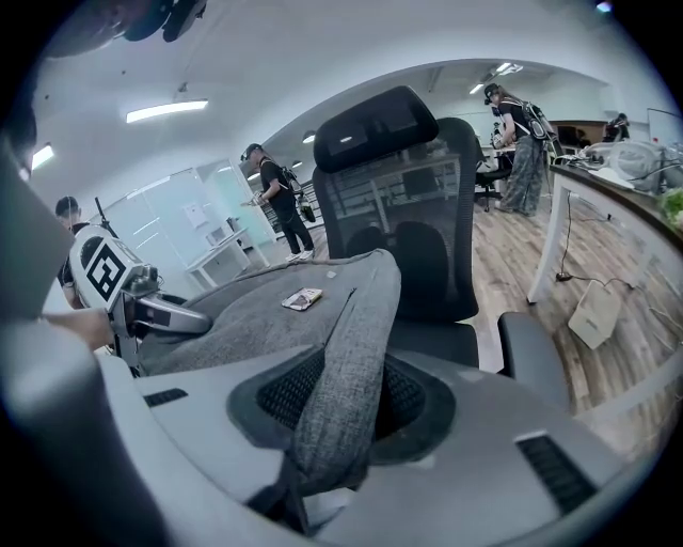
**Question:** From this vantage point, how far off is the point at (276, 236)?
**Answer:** 4.24 m

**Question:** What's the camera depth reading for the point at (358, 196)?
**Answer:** 0.48 m

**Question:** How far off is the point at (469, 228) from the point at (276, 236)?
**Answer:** 4.54 m

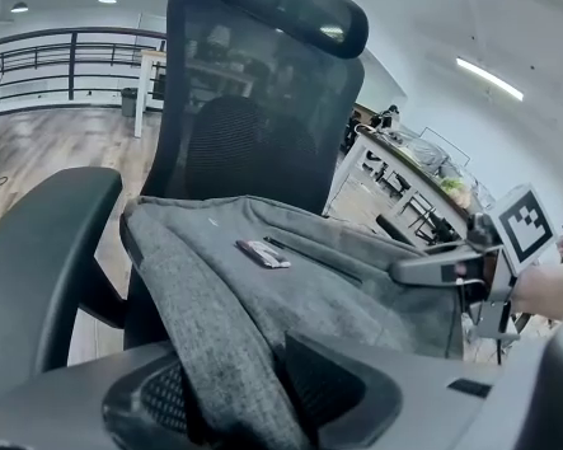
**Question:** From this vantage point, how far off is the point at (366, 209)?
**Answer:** 2.62 m

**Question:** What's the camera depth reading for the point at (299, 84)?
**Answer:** 0.41 m

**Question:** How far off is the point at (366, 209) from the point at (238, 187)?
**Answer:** 2.54 m

